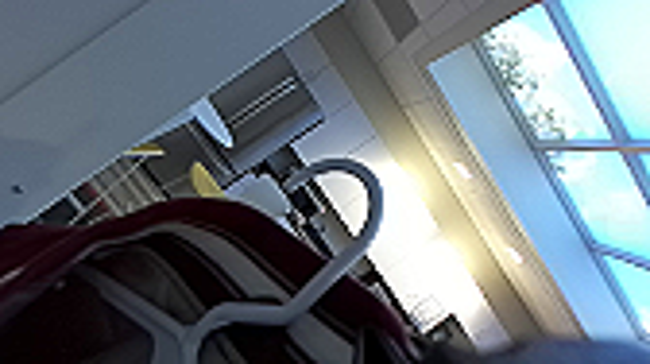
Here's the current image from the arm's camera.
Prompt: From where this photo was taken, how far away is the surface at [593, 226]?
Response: 3451 mm

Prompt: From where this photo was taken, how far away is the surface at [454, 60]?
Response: 3036 mm

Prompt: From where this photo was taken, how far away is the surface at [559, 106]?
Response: 2775 mm

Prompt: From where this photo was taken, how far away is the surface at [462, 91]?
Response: 3131 mm

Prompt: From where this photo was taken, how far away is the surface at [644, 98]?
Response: 2267 mm

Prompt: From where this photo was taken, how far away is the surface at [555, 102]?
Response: 2777 mm

